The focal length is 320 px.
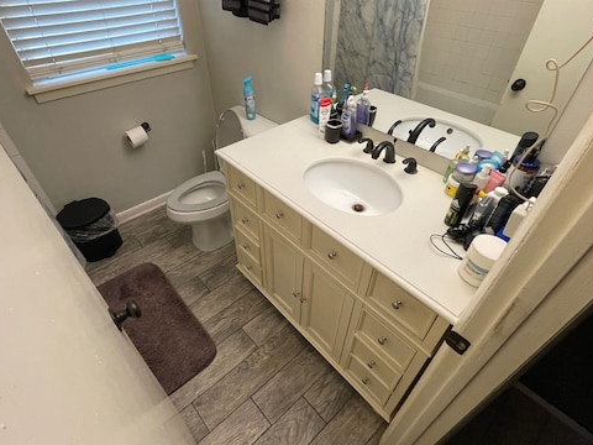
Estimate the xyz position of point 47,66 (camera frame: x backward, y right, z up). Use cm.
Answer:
(-157, -127, 79)

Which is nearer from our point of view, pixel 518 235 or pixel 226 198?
pixel 518 235

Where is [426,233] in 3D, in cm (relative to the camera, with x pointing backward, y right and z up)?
(-99, 39, -3)

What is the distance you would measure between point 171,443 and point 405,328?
0.68 metres

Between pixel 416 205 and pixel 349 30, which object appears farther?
pixel 349 30

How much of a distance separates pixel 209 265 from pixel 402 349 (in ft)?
4.17

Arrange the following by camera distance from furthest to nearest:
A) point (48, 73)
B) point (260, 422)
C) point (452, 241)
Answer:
point (48, 73) → point (260, 422) → point (452, 241)

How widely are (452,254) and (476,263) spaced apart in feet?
0.42

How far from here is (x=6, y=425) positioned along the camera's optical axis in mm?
219

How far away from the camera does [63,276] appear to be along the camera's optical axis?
19.7 inches

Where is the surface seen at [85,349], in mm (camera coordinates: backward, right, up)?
(-428, -291, -175)

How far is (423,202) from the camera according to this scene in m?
1.10

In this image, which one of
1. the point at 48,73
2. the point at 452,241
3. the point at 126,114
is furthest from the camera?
the point at 126,114

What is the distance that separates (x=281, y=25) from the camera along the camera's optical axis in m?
1.49

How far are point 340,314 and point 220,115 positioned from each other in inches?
62.8

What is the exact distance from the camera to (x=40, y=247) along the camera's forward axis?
0.45m

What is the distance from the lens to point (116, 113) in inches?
72.5

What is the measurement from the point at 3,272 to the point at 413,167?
3.91ft

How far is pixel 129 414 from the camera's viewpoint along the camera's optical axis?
0.50 m

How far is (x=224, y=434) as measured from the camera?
4.15 feet

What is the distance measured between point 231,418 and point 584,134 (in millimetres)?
1427

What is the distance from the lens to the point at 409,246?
3.10 feet

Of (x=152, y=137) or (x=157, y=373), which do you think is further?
(x=152, y=137)
